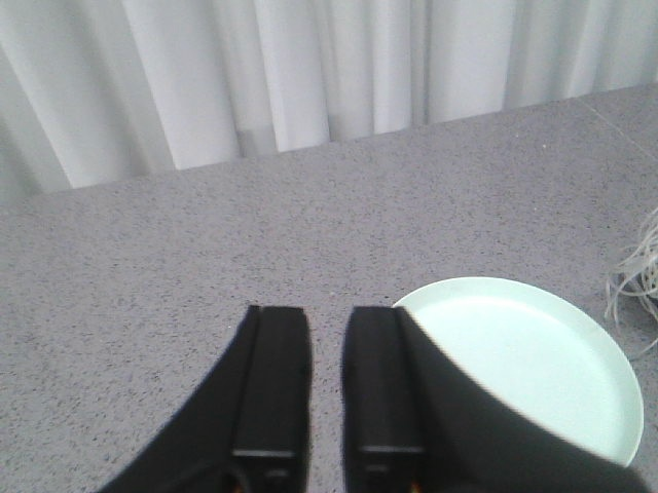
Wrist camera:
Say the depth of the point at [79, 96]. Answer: 0.586m
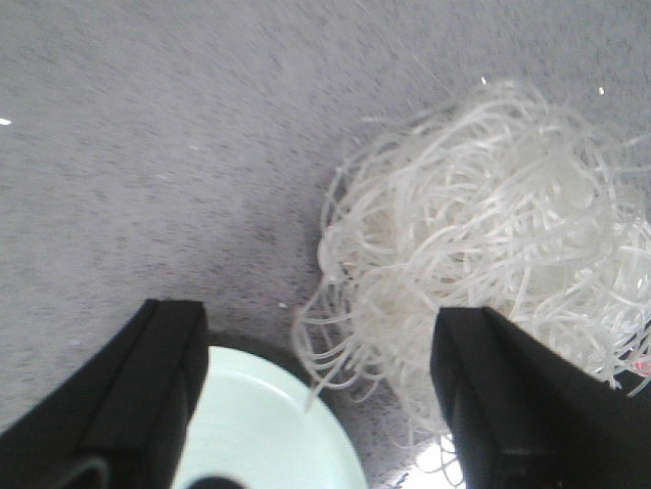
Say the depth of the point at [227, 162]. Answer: 0.328m
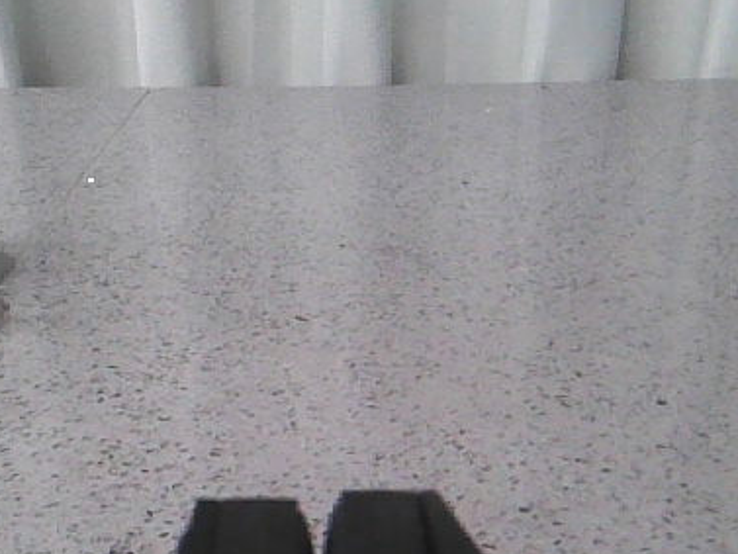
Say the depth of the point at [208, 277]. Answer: 0.389m
